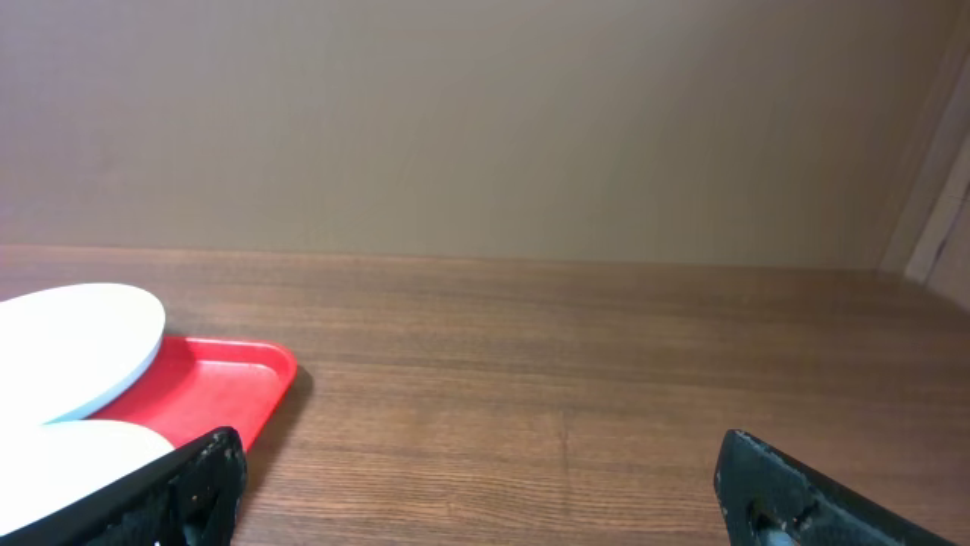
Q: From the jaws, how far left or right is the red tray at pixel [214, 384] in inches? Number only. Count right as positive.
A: -8.3
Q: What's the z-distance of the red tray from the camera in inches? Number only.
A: 15.2
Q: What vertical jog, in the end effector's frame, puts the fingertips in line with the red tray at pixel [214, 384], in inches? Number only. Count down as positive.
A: 6.7
